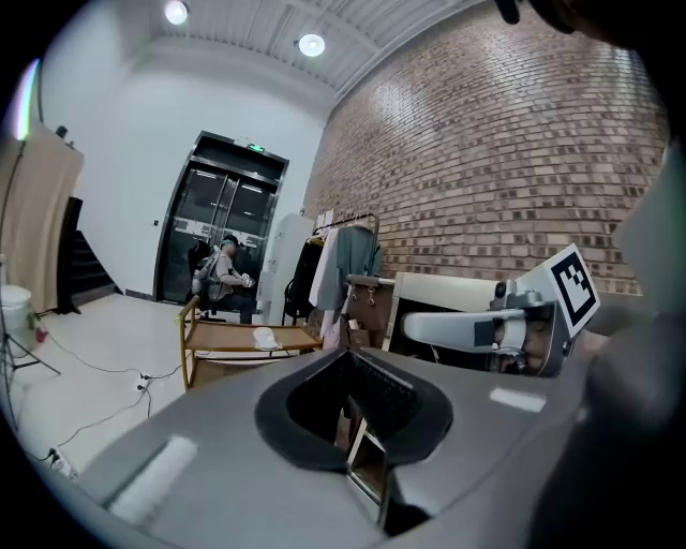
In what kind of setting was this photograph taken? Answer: A high-ceilinged indoor room
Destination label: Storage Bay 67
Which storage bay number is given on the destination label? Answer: Storage Bay 67
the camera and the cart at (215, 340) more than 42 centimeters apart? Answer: Yes
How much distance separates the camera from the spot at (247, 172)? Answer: 261 centimeters
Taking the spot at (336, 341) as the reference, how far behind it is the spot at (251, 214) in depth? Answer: 204 centimeters
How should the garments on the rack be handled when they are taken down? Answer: Hold each garment by its hanger and lift it gently off the rail to avoid stretching the fabric.
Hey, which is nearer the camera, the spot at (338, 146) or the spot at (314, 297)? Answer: The spot at (314, 297)
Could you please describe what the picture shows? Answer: A wide-angle view shows a room with a brick wall, a clothes rack, a wooden-framed cart and a person seated near dark glass doors, with grey gripper equipment in the foreground.
